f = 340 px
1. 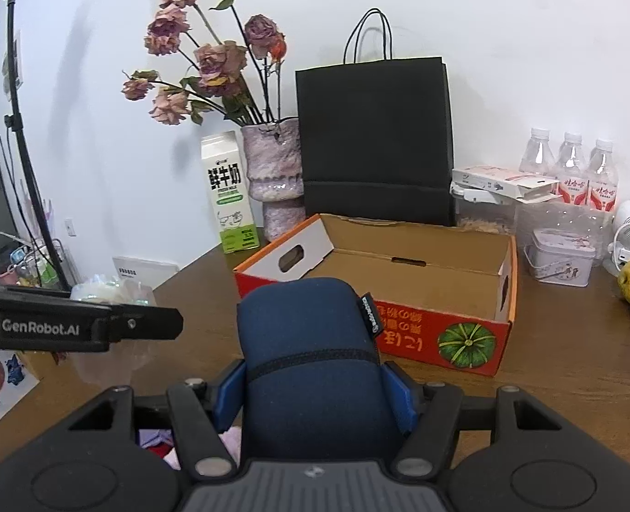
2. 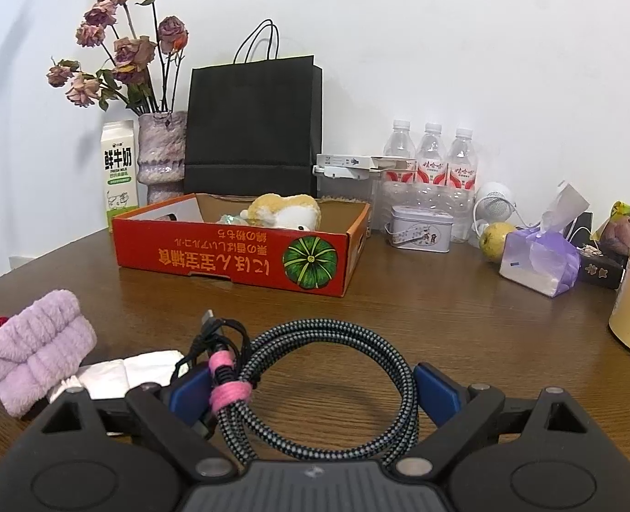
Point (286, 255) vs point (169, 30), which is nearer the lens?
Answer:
I'd say point (286, 255).
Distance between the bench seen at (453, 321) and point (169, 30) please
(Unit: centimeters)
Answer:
roughly 62.8cm
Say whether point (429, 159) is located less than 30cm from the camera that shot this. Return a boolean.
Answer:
false
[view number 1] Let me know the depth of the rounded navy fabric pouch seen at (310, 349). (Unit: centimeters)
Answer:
Approximately 12.6cm.
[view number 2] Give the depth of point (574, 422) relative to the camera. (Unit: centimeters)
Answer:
I'd say 6.1cm.
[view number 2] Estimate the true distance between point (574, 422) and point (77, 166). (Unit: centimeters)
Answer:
They're about 107.6cm apart.
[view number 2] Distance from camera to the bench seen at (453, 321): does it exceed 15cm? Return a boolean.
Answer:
true
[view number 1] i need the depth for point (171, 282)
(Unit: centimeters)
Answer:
57.9cm, roughly.
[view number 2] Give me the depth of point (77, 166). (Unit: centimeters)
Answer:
77.9cm, roughly.
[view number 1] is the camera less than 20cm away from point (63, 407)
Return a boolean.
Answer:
false
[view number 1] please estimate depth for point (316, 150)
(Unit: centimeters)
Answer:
Depth: 55.8cm.
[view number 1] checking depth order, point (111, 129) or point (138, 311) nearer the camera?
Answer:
Should be point (138, 311).
